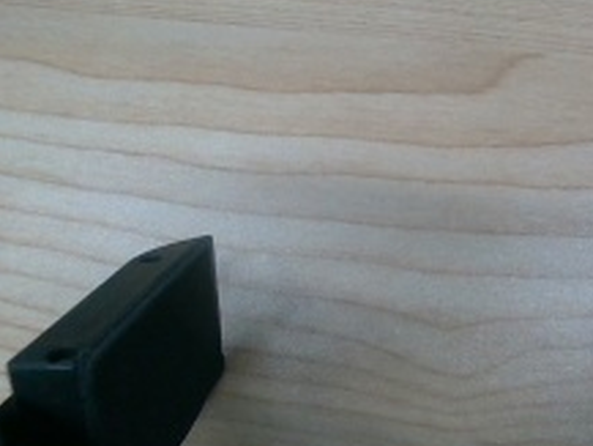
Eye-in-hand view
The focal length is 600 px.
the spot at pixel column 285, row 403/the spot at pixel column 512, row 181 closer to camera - The spot at pixel column 285, row 403.
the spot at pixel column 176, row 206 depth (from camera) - 12.2 cm.
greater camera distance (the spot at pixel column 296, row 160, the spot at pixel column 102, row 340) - The spot at pixel column 296, row 160.
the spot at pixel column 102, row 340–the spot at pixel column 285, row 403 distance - 3.7 cm.
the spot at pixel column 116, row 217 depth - 12.3 cm.
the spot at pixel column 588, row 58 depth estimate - 12.8 cm.
